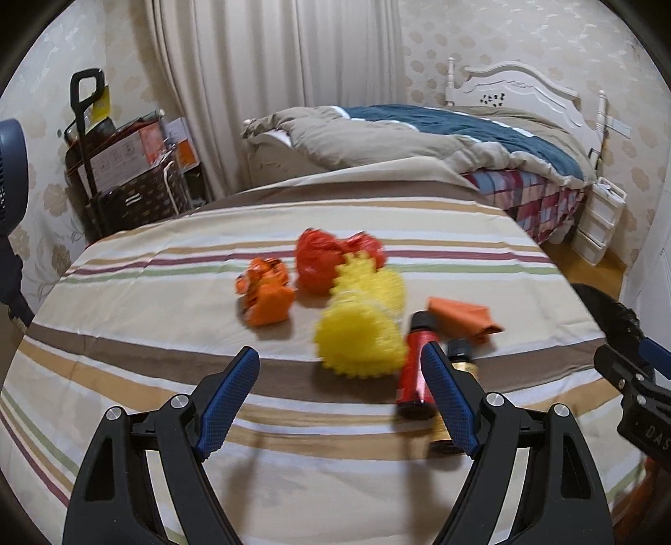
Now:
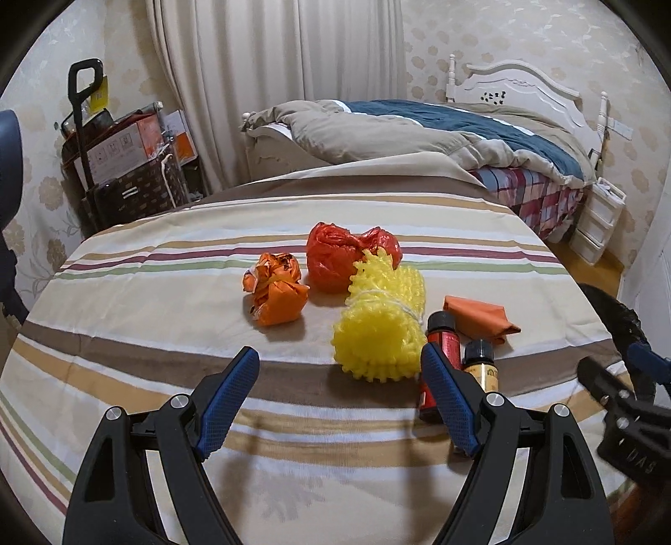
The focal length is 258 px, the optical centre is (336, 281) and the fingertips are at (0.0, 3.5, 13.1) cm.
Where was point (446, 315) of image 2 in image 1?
[427, 315]
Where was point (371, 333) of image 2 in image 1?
[348, 332]
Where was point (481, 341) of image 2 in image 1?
[462, 340]
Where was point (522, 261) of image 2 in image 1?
[511, 262]
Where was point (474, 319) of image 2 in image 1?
[456, 319]
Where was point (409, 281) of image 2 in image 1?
[388, 283]
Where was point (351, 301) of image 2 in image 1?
[331, 301]
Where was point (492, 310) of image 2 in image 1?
[475, 311]
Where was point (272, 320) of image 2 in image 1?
[262, 320]
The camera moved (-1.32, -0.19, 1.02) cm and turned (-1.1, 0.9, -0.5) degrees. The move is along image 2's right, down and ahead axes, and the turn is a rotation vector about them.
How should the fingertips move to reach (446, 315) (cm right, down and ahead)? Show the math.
Same point in image 1: (427, 315)
Lens distortion: too large to triangulate
Depth ≈ 15.7 cm
Right of the camera ≈ 7.1 cm
Down from the camera ≈ 2.2 cm
From the fingertips = (right, down, depth) − fingertips = (7.1, 2.2, 15.7) − (0.0, 3.5, 13.1) = (7.1, -1.3, 2.6) cm
Between the fingers? no
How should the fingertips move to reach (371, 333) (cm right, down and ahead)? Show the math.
Same point in image 1: (348, 332)
Lens distortion: small
Without the rotation = (348, 332) rotated by (1.1, -0.9, 0.5) degrees = (343, 327)
Disparity in x = 343 − 371 = -28 px
Pixels from centre = 343 − 336 = 7 px
Depth = (focal length × move right − pixels from centre × move ahead) ÷ disparity = (258 × (-1.32) − 7 × 1.02) ÷ (-28) = (-340.56 − 7.14) ÷ (-28) = -347.7 ÷ (-28) = 12.4 cm
Right of the camera = (x − centre x) × depth ÷ focal length = (371 − 336) × 12.4 ÷ 258 = 1.7 cm
Down from the camera = (y − centre y) × depth ÷ focal length = (333 − 281) × 12.4 ÷ 258 = 2.5 cm
From the fingertips = (right, down, depth) − fingertips = (1.7, 2.5, 12.4) − (0.0, 3.5, 13.1) = (1.7, -1.0, -0.7) cm
Between the fingers? maybe
